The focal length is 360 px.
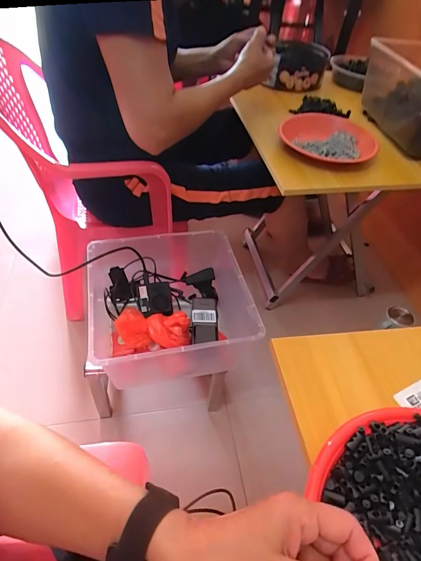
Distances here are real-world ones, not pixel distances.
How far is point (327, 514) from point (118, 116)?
55.8 centimetres

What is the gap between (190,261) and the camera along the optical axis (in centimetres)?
85.2

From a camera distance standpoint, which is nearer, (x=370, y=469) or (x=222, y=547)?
(x=222, y=547)

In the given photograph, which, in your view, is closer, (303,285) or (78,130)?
(78,130)

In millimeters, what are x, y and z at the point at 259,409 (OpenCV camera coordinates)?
(126, 333, 922)

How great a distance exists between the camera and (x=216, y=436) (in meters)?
0.890

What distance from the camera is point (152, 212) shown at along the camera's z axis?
2.694 ft

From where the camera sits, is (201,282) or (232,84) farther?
(201,282)

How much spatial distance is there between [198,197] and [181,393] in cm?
48.8

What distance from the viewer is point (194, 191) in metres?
0.818

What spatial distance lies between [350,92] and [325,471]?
3.455 ft

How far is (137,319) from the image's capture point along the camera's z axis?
69.4 cm

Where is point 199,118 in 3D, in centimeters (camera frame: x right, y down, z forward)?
(-2.2, -32.1, 70.6)

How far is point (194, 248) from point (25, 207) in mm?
602

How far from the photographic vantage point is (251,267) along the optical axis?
1.398m

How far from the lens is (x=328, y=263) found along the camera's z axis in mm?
1241

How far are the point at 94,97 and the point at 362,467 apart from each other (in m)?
0.565

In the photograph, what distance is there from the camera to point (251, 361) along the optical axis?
94.0 centimetres

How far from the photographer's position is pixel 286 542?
0.765ft

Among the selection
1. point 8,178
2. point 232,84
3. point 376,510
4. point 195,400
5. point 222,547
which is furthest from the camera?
point 8,178

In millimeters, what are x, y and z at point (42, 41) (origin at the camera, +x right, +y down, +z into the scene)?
(-252, -357, 534)

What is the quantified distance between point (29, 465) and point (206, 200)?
656mm

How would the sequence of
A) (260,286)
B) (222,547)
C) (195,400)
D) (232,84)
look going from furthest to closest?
(260,286) > (195,400) > (232,84) > (222,547)
